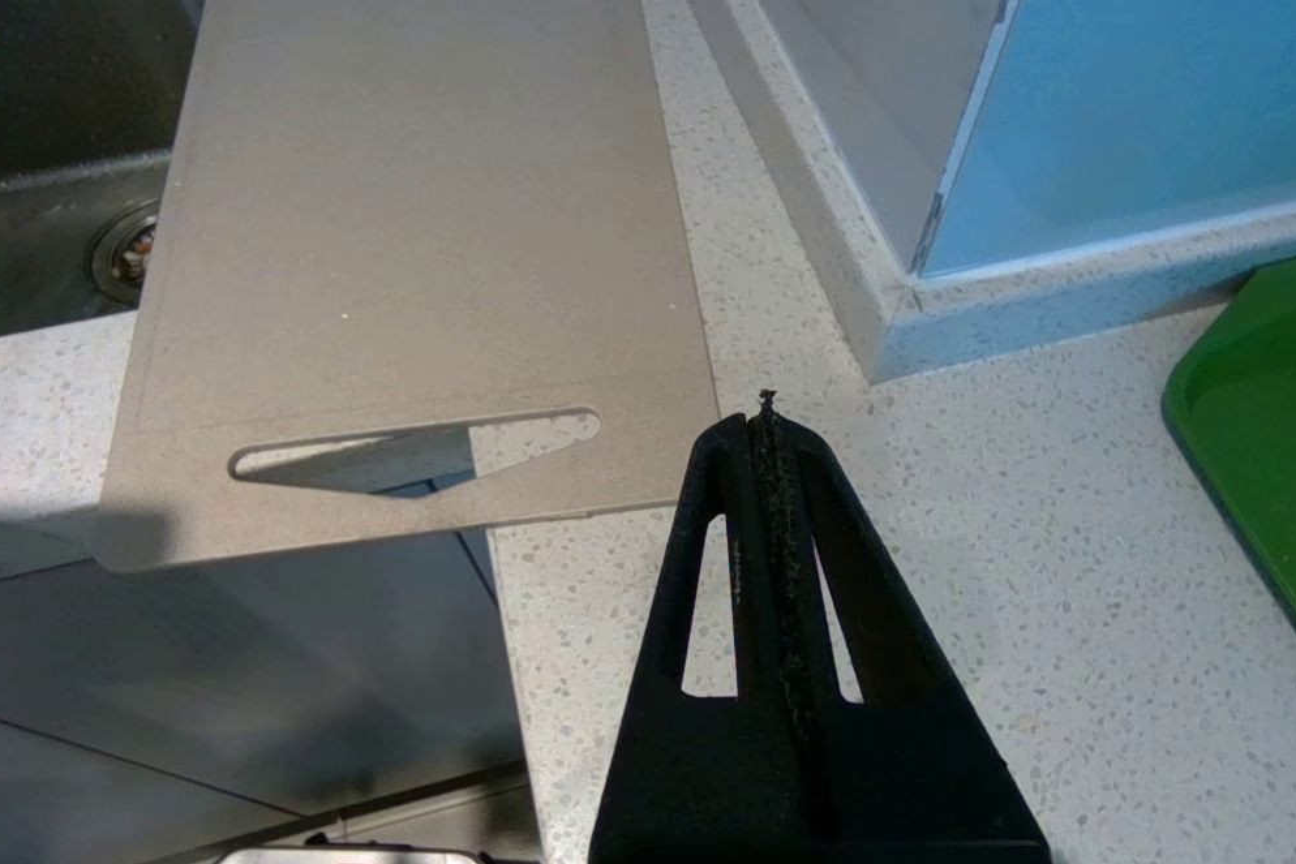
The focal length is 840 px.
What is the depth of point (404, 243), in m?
0.405
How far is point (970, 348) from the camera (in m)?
0.365
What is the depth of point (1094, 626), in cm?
31.2
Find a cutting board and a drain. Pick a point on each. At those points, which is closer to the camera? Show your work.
Cutting board: at (423, 269), depth: about 39.8 cm
Drain: at (121, 245), depth: about 67.7 cm
Depths: 39.8 < 67.7
Closer to the camera: cutting board
